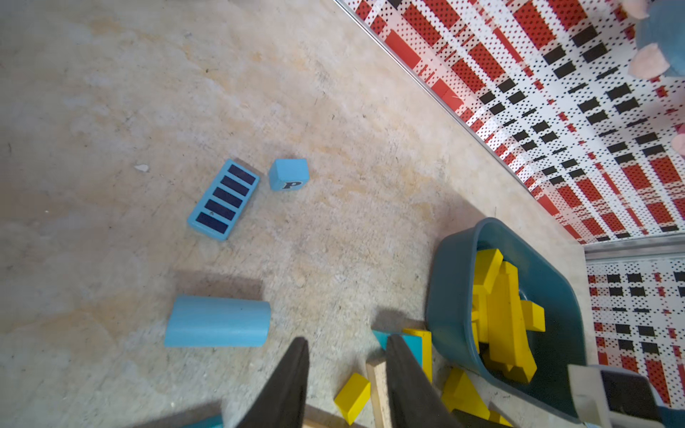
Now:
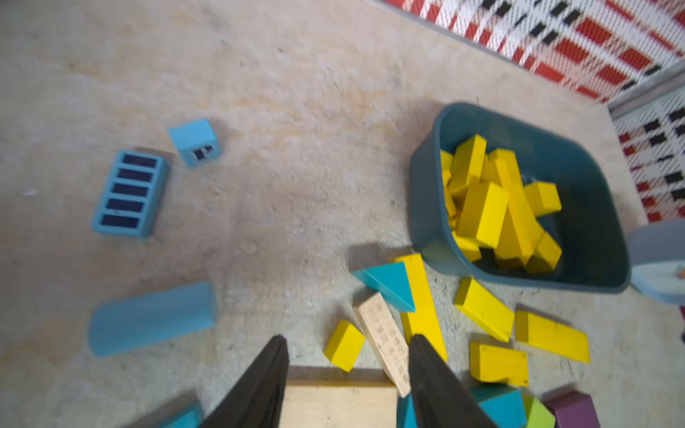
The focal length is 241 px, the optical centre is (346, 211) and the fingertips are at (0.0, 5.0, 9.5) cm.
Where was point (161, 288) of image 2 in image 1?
[225, 295]
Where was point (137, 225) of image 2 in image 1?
[224, 232]
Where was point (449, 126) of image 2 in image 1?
[479, 231]
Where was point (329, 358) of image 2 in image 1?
[337, 406]
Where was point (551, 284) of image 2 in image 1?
[521, 394]
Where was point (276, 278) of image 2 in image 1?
[313, 314]
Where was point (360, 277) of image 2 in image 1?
[379, 337]
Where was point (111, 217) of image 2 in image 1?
[206, 216]
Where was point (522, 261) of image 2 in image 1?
[507, 367]
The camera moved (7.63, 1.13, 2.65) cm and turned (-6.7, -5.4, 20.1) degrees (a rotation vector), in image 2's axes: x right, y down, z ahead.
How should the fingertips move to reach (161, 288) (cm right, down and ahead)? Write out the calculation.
Match in image 1: (225, 295)
Lens distortion: small
Corrected for the turn = (225, 295) rotated by (6.7, 5.4, -20.1) degrees = (284, 292)
Disparity in x = 284 − 161 = 123 px
Pixels from centre = 284 − 346 = -62 px
Depth = (focal length × move right − pixels from centre × move ahead) ÷ disparity = (241 × 7.63 − (-62) × 2.65) ÷ 123 = (1838.83 − (-164.3)) ÷ 123 = 2003.13 ÷ 123 = 16.3 cm
Right of the camera ≈ -12.5 cm
Down from the camera ≈ 4.9 cm
From the fingertips = (right, down, depth) − fingertips = (-12.5, 4.9, 16.3) − (0.0, 5.0, 9.5) = (-12.5, -0.1, 6.8) cm
Is that point where the fingertips would close? no
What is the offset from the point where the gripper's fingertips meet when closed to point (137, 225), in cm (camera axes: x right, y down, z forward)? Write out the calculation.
Match in image 1: (224, 232)
Lens distortion: small
Corrected for the turn = (224, 232) rotated by (6.7, 5.4, -20.1) degrees = (261, 239)
Disparity in x = 261 − 137 = 124 px
Pixels from centre = 261 − 346 = -85 px
Depth = (focal length × move right − pixels from centre × move ahead) ÷ disparity = (241 × 7.63 − (-85) × 2.65) ÷ 124 = (1838.83 − (-225.25)) ÷ 124 = 2064.08 ÷ 124 = 16.6 cm
Right of the camera = (x − centre x) × depth ÷ focal length = (137 − 346) × 16.6 ÷ 241 = -14.4 cm
Down from the camera = (y − centre y) × depth ÷ focal length = (225 − 211) × 16.6 ÷ 241 = 1.0 cm
From the fingertips = (right, down, depth) − fingertips = (-14.4, 1.0, 16.6) − (0.0, 5.0, 9.5) = (-14.4, -4.0, 7.1) cm
Is that point where the fingertips would close? no
